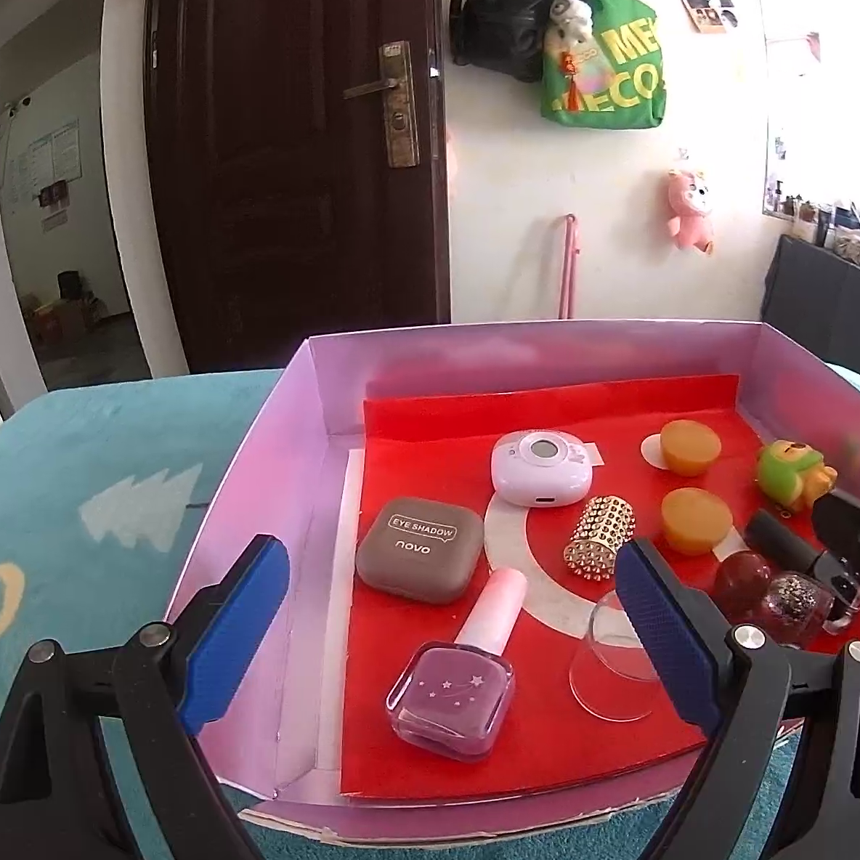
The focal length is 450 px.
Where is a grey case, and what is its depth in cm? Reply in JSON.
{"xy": [422, 547], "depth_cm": 17.7}
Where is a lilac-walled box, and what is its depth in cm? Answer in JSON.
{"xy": [297, 468], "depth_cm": 21.0}
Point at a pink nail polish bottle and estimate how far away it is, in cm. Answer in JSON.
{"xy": [450, 698], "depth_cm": 11.7}
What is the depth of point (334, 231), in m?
0.85
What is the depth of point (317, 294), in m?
0.95
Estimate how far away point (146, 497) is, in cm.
22.8
